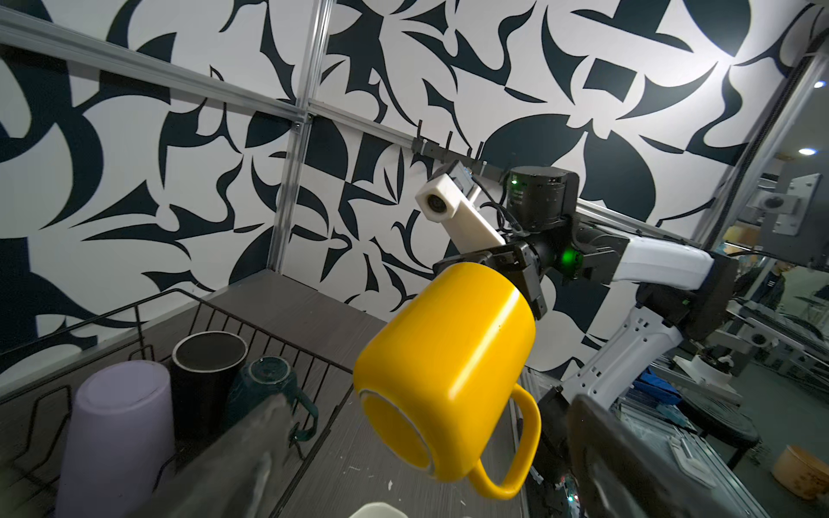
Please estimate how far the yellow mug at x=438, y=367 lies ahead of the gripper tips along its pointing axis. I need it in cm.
3.8 centimetres.
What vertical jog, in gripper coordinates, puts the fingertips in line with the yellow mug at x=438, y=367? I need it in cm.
2.3 centimetres down.
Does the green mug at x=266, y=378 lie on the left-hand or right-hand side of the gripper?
Left.
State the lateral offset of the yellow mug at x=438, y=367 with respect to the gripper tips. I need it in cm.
0.8 centimetres to the right.
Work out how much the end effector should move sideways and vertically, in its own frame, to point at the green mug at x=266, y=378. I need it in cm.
18.8 centimetres to the left / 19.8 centimetres down.
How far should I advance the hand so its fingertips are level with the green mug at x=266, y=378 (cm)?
18.1 centimetres.
